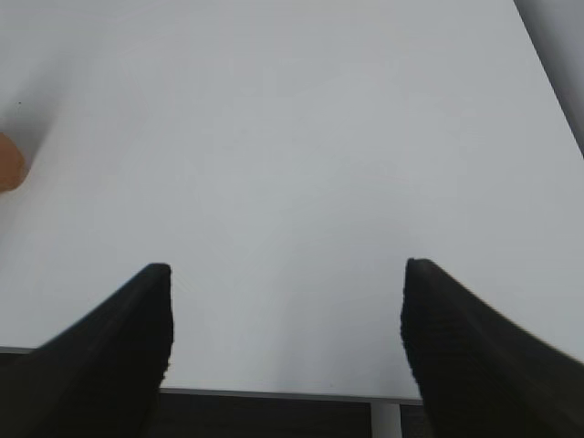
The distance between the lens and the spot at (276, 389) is 33.0 centimeters.
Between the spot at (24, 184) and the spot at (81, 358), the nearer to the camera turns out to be the spot at (81, 358).
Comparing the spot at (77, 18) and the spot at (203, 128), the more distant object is the spot at (77, 18).
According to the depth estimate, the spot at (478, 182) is 43.5 centimeters from the camera.
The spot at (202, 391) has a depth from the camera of 33.6 centimeters.
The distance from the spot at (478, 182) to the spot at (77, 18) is 55.2 centimeters.
